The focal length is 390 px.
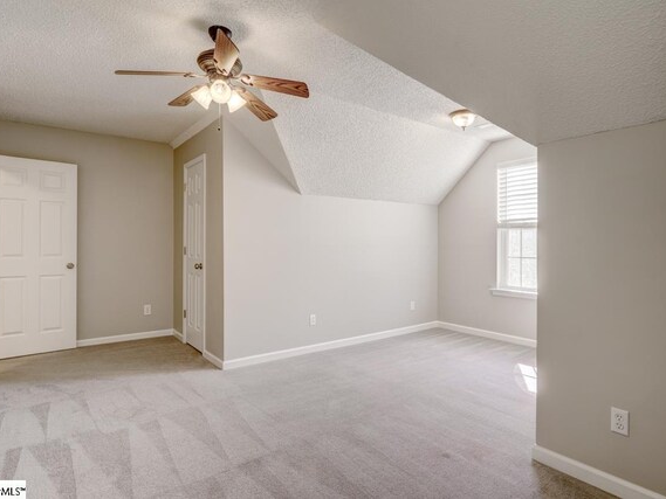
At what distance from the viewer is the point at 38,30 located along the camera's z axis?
242cm

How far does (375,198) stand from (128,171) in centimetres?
308

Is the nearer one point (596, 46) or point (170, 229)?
point (596, 46)

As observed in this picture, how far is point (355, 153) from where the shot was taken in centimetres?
403

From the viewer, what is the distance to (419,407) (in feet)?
9.48

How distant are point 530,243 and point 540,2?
377 centimetres

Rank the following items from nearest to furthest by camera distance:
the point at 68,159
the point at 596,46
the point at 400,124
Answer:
the point at 596,46, the point at 400,124, the point at 68,159

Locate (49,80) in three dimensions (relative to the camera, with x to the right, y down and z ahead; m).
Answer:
(-2.23, -1.34, 3.16)

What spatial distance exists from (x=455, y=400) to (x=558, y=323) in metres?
1.24

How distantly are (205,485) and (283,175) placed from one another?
9.55 feet

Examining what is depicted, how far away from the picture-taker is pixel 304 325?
433 centimetres

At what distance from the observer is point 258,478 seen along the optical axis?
203 cm

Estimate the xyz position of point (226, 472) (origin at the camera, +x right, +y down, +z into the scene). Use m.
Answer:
(-0.56, 1.18, 2.09)

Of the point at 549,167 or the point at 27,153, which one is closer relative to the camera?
the point at 549,167

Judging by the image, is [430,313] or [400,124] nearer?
[400,124]

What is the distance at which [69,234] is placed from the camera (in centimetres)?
453

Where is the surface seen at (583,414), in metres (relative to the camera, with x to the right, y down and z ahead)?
(1.28, 0.84, 1.98)

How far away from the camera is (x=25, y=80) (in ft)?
10.4

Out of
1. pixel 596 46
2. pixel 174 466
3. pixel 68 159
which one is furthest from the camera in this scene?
pixel 68 159

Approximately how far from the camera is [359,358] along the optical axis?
4.12 meters

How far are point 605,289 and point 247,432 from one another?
2199 millimetres

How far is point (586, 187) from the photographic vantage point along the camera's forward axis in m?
1.95

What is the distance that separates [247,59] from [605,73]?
2.09m
